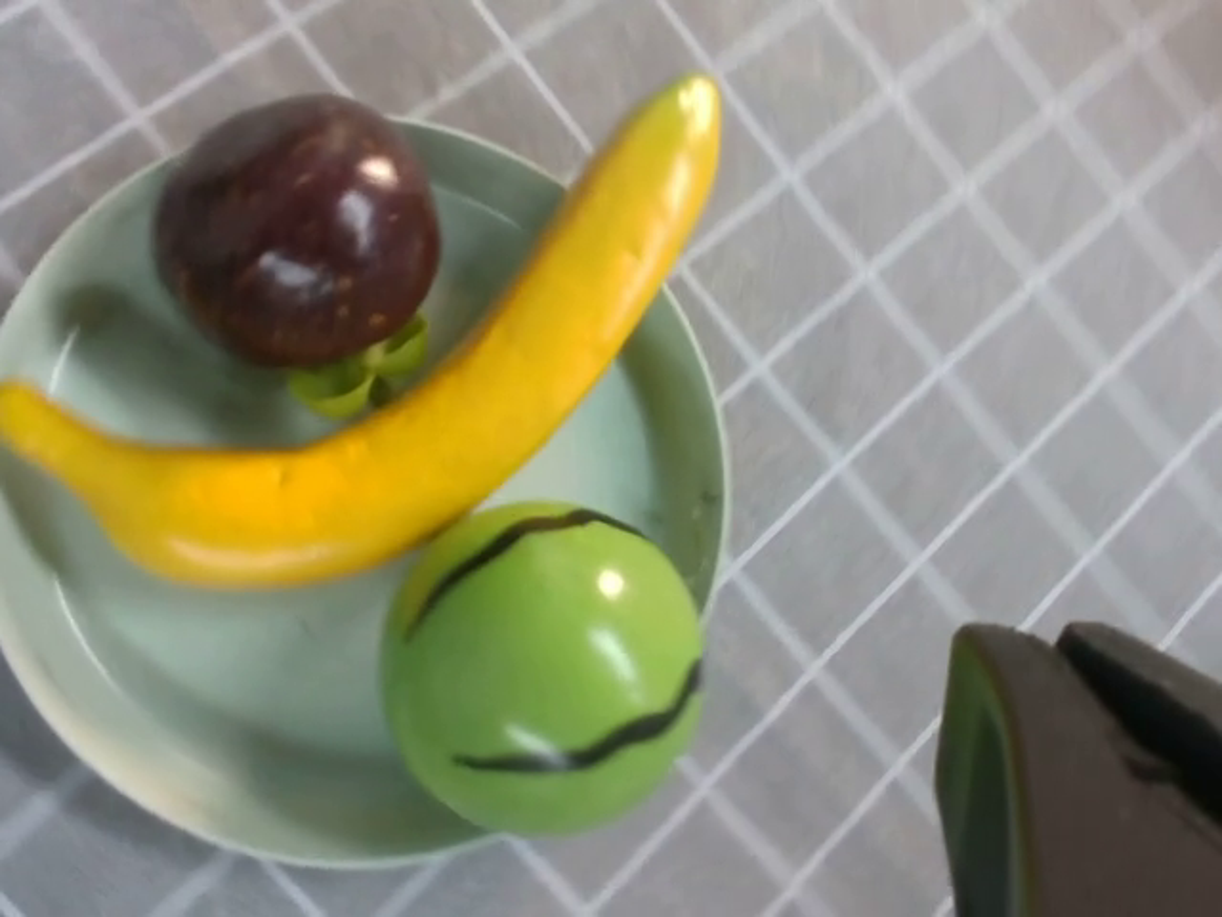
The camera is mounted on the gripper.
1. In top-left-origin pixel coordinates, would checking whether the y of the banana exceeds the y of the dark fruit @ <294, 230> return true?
yes
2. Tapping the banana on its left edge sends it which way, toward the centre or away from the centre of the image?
toward the centre
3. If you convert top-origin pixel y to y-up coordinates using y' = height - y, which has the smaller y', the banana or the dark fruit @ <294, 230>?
the banana
